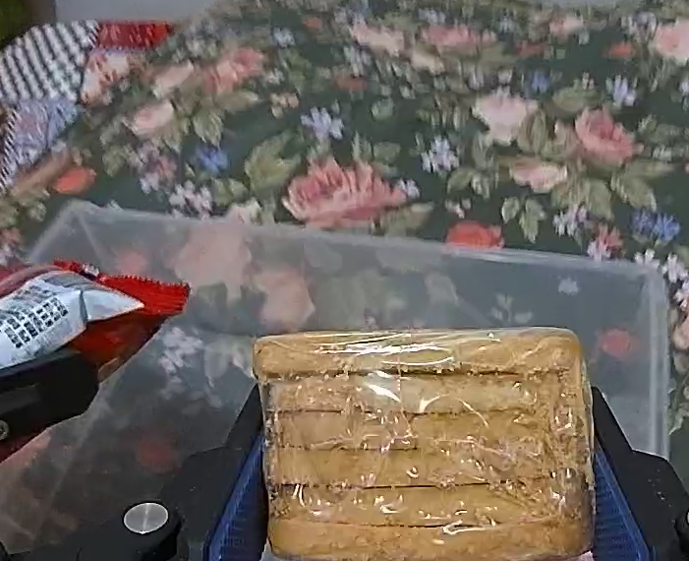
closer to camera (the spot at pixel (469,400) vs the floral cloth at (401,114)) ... The spot at pixel (469,400).
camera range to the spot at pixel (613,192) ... 30.3 cm.
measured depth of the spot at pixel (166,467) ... 24.7 cm.
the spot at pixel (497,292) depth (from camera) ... 21.5 cm.
